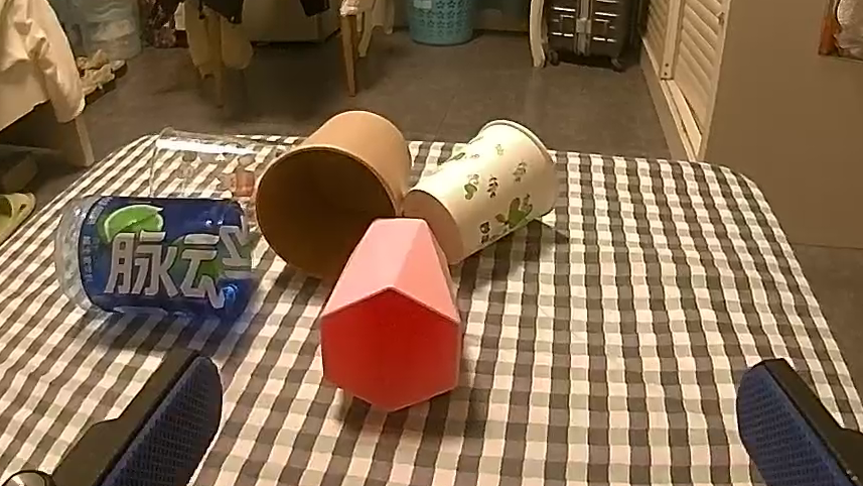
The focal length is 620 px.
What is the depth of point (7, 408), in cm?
24.8
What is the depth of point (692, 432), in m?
0.263
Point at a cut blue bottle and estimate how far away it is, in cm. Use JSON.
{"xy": [159, 255], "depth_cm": 29.8}
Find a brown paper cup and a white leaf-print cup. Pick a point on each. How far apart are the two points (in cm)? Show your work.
Brown paper cup: at (330, 207), depth ≈ 40.4 cm
White leaf-print cup: at (486, 187), depth ≈ 37.1 cm
Difference in the image plane ≈ 10.4 cm
Depth difference = 40.4 - 37.1 = 3.3 cm
Distance = √(difference in the image plane² + depth difference²) = √(10.4² + 3.3²) = 10.9 cm
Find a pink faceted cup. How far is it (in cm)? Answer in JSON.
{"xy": [394, 314], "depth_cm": 25.6}
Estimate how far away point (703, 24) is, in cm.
147.6
